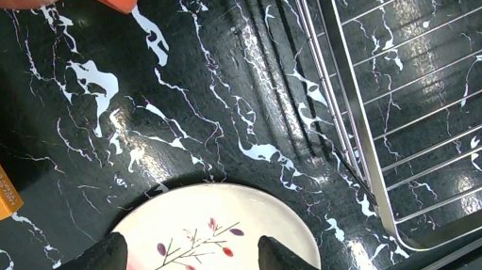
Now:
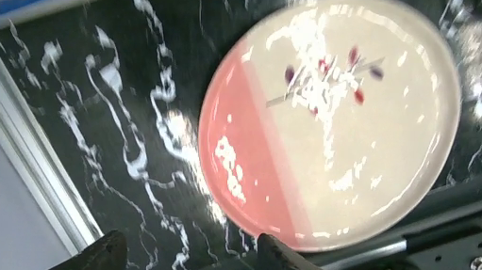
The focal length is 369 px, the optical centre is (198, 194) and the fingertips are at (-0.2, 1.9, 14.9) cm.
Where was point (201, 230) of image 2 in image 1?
out of view
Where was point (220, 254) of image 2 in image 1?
out of view
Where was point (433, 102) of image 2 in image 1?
[294, 242]
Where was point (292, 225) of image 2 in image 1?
out of view
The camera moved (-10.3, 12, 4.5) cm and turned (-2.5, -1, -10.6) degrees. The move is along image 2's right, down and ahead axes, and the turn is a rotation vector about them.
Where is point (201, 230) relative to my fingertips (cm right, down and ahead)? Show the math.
In image 1: out of view, so can't triangulate
Estimated depth: about 34.6 cm
Right of the camera = (x - centre x) * depth / focal length = (201 - 198) * 34.6 / 369 = 0.3 cm
Down from the camera = (y - centre y) * depth / focal length = (230 - 194) * 34.6 / 369 = 3.4 cm
From the fingertips = (right, down, depth) - fingertips = (0.3, 3.4, 34.6) - (-0.2, 1.9, 14.9) = (0.5, 1.5, 19.7) cm
Between the fingers? no
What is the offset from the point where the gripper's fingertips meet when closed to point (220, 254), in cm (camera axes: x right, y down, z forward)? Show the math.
In image 1: out of view, so can't triangulate
Estimated depth: about 35.7 cm
Right of the camera = (x - centre x) * depth / focal length = (220 - 198) * 35.7 / 369 = 2.1 cm
Down from the camera = (y - centre y) * depth / focal length = (254 - 194) * 35.7 / 369 = 5.8 cm
From the fingertips = (right, down, depth) - fingertips = (2.1, 5.8, 35.7) - (-0.2, 1.9, 14.9) = (2.3, 3.9, 20.8) cm
Between the fingers? no
